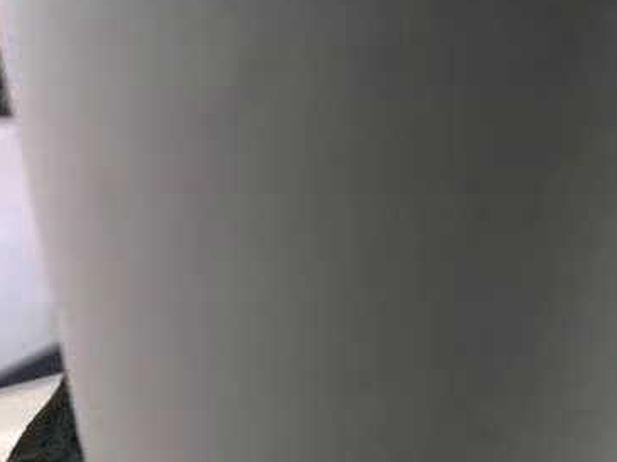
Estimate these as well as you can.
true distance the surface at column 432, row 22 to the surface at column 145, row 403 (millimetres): 37
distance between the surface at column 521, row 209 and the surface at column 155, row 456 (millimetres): 36
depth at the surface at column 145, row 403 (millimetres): 56
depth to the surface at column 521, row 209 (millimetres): 48
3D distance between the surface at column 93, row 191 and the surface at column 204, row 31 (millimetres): 16
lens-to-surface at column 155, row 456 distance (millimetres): 58
